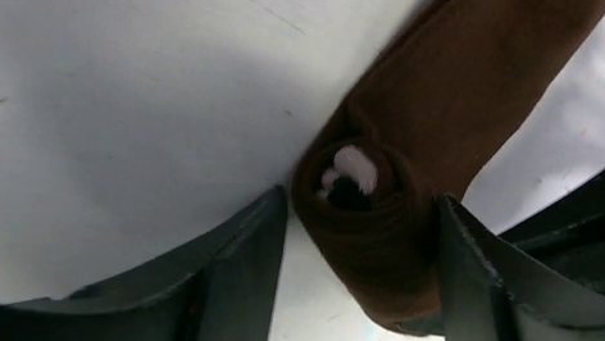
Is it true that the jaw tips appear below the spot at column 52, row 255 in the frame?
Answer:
no
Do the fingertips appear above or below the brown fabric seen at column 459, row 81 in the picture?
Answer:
below
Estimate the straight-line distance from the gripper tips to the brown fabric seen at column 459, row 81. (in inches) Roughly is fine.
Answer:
approx 2 inches
